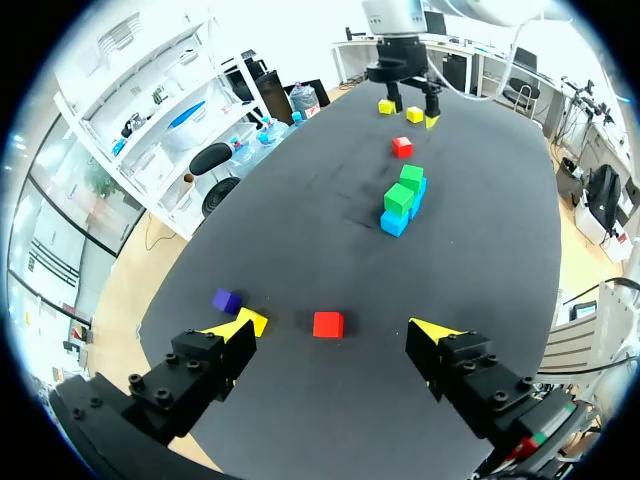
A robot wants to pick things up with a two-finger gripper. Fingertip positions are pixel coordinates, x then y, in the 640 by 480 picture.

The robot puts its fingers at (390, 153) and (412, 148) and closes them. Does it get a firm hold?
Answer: Yes

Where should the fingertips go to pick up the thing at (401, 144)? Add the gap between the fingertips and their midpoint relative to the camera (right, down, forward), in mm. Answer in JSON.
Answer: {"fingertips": [[383, 153], [420, 148]], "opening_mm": 79, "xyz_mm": [144, -186, 373]}

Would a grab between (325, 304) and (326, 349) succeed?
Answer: Yes

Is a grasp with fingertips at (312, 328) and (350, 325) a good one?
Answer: Yes

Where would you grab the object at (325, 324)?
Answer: [[311, 326], [351, 326]]

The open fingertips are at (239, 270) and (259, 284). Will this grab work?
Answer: No

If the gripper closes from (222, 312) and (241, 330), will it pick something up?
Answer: No

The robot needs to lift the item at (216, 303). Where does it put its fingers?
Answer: [[230, 319], [232, 287]]

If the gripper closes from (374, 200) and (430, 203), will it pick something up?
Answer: Yes

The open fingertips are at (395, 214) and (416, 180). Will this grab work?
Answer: No

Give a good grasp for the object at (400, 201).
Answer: [[383, 192], [429, 205]]

